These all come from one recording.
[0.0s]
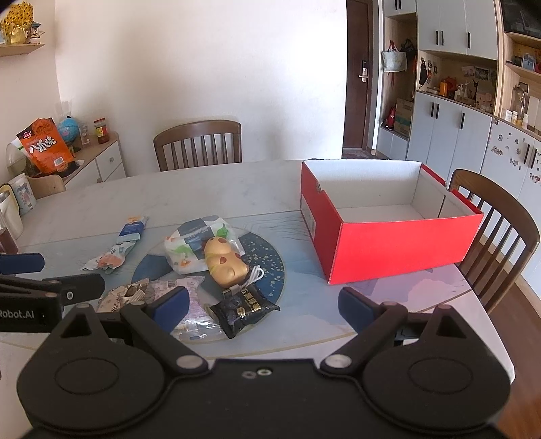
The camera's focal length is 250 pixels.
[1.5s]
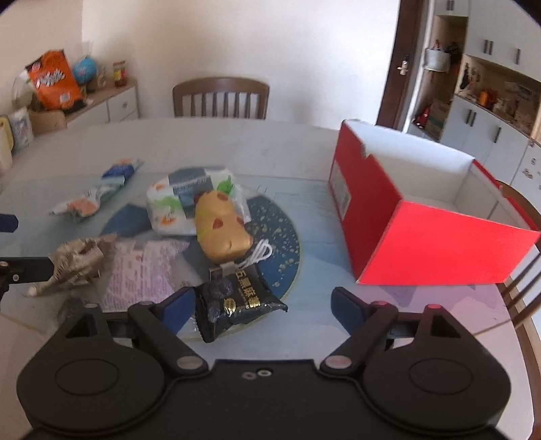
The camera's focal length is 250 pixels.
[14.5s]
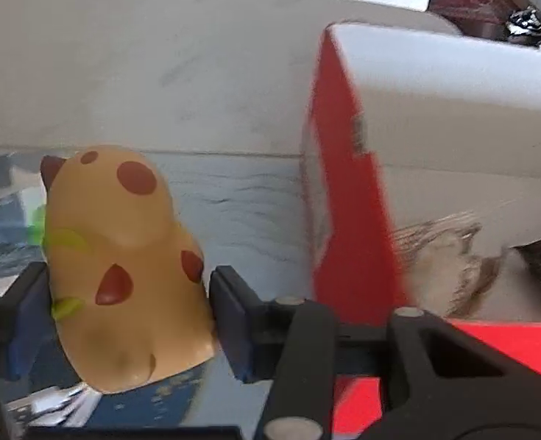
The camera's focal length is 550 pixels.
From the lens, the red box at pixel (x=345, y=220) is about 0.27 m away.
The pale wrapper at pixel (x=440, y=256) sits 0.29 m from the camera.
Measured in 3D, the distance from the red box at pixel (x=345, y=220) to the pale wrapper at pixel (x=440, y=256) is 0.07 m.
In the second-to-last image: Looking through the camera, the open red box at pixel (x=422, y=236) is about 0.20 m away.
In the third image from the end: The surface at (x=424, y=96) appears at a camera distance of 1.80 m.
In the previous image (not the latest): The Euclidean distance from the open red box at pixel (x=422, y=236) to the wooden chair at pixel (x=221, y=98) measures 1.15 m.
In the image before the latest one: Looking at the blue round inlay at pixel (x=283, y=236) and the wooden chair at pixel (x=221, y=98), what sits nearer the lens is the blue round inlay.
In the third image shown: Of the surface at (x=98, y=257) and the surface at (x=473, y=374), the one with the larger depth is the surface at (x=98, y=257).
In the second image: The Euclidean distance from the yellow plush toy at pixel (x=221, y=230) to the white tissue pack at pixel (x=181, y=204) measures 0.08 m.
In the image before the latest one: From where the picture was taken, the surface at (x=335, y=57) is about 0.97 m away.
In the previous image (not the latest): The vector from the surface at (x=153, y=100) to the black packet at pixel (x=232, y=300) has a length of 1.28 m.
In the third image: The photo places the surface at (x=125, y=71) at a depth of 0.44 m.
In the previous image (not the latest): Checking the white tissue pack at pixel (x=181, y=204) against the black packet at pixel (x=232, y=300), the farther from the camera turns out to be the white tissue pack.
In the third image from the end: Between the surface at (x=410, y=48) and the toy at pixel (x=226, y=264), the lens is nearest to the toy at pixel (x=226, y=264).
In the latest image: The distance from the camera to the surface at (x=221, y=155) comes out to 0.39 m.
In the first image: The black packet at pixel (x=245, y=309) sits 0.28 m from the camera.
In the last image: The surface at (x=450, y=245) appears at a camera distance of 0.30 m.
